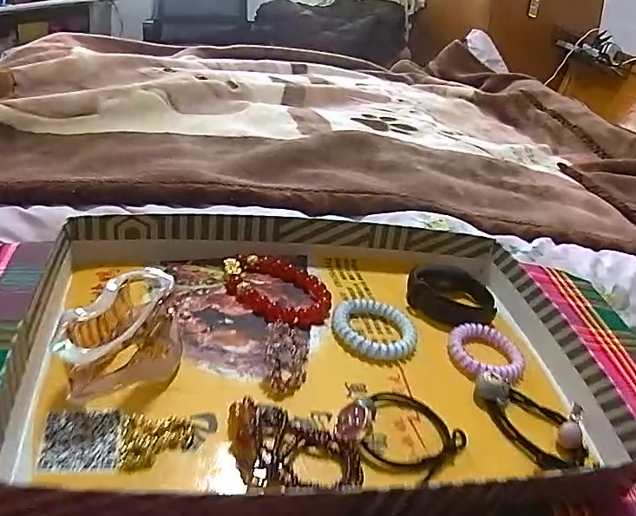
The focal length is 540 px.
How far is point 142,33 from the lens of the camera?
233.6 centimetres

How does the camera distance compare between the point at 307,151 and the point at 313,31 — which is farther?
the point at 313,31

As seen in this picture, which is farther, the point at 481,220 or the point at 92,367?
the point at 481,220

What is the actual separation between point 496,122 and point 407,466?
143.4 centimetres

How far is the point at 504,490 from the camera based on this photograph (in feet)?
0.671

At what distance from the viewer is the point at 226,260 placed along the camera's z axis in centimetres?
35.8

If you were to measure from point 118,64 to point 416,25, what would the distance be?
74.47 inches

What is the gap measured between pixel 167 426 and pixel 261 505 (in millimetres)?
73

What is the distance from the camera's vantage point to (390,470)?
23.3 centimetres

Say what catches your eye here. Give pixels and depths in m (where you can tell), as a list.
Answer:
- purple coil tie (485, 351)
- shallow striped-rim tray (19, 351): 0.223 m
- red bead bracelet (284, 299)
- brown blanket (206, 143): 0.761 m
- blue coil tie (375, 327)
- black band (450, 295)

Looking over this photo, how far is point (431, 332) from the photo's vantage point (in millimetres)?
339

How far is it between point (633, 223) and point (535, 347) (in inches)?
30.36

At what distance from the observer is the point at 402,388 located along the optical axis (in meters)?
0.285

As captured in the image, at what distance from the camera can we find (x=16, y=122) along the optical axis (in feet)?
2.231

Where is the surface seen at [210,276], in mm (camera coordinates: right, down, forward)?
(-72, 12, 355)

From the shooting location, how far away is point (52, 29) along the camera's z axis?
2.077 m

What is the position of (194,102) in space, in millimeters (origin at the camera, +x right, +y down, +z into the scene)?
(-210, -292, 937)

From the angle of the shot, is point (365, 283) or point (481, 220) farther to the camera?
point (481, 220)
